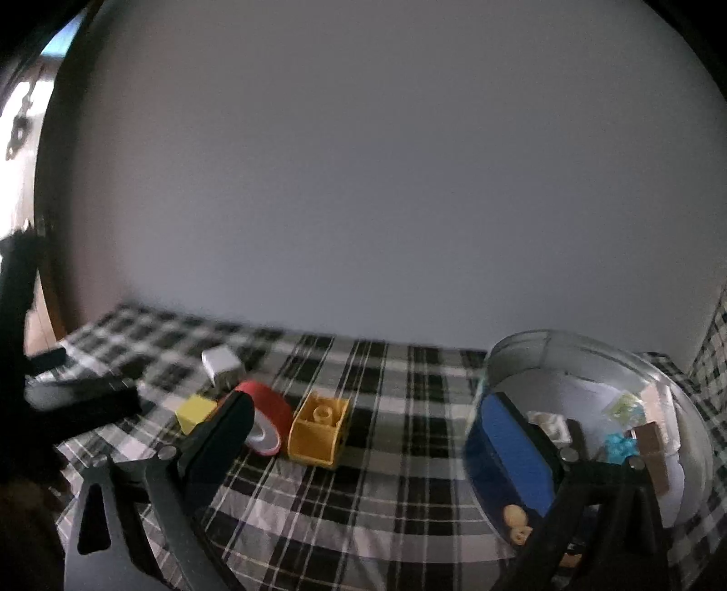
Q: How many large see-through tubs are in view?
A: One tub
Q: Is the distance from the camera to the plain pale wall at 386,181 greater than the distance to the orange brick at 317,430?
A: Yes
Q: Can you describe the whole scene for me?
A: A black-and-white checked cloth covers a surface in front of a plain grey wall. On the left is a small group of white, yellow, red and orange objects, and on the right a clear round tub holds assorted small items. Dark gripper parts reach in from the bottom and left of the view.
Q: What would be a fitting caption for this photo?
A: Small objects and a clear tub of odds and ends sit on a checked cloth in front of a robot gripper.
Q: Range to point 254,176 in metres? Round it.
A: Around 0.29 meters
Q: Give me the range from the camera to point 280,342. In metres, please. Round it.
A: Around 0.32 meters
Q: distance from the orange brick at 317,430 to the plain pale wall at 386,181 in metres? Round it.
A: Around 0.25 meters
